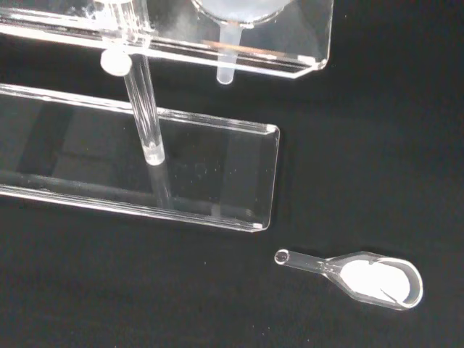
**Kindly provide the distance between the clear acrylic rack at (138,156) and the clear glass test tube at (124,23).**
Approximately 18.3 centimeters.

